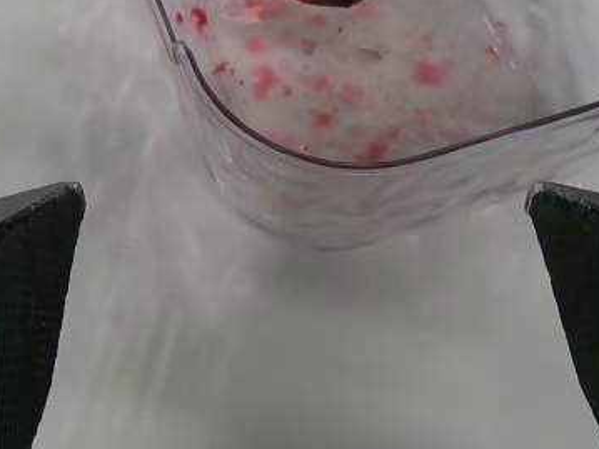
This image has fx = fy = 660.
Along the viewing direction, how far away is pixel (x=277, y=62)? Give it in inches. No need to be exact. Approximately 9 inches.
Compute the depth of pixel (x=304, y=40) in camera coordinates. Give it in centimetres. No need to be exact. About 24 centimetres from the camera.
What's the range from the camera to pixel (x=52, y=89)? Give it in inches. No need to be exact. Estimated at 9 inches.
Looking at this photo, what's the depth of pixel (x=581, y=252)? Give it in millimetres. 91 millimetres or so.
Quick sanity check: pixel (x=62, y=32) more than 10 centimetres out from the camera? yes
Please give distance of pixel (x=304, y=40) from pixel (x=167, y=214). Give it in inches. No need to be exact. About 3 inches, straight-line.
